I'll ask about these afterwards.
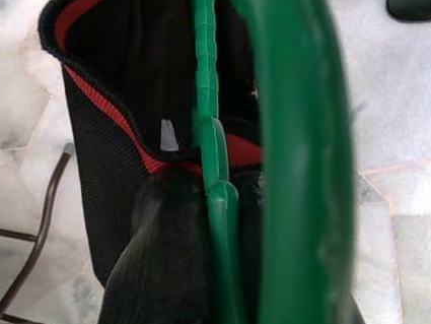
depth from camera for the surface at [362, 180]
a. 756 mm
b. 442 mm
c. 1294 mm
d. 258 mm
a
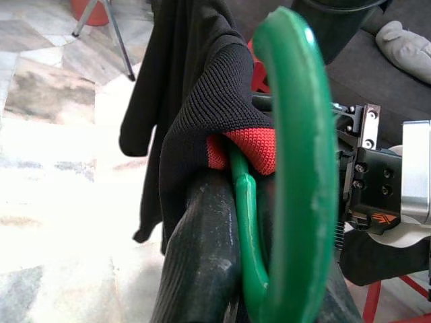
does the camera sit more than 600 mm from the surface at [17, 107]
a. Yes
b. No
a
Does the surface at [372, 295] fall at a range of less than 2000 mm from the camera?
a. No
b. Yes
b
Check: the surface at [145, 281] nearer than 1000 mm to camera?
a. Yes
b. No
a
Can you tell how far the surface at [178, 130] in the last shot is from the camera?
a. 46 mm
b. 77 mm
b
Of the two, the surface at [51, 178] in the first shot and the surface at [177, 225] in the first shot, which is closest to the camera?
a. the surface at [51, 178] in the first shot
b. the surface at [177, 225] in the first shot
b
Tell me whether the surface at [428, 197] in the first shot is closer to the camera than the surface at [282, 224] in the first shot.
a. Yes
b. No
b
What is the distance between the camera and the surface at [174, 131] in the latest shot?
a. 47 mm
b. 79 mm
b
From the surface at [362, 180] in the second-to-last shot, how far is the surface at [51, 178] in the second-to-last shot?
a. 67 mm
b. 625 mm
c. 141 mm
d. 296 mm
b
